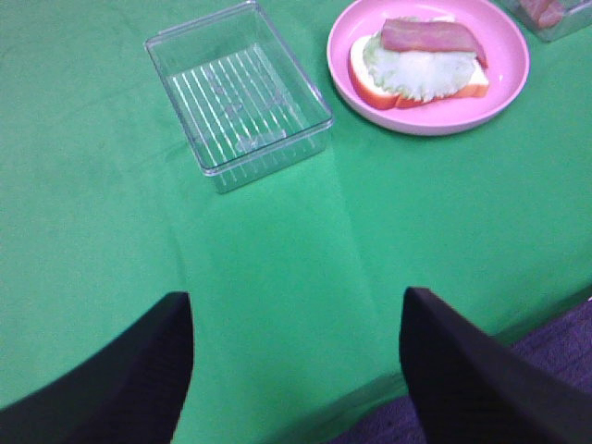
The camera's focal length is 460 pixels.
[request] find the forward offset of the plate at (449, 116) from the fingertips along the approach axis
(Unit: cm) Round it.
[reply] 37 cm
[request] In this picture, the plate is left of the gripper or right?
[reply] right
